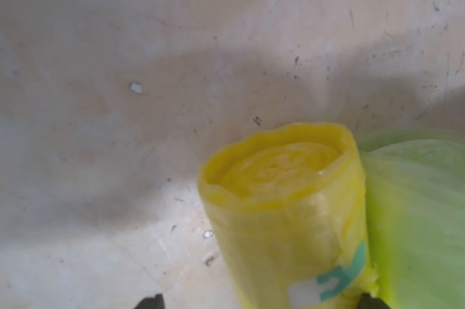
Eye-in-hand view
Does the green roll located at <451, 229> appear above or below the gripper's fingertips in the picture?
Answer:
above
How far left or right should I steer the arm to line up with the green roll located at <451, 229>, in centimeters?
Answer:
right: 5.4
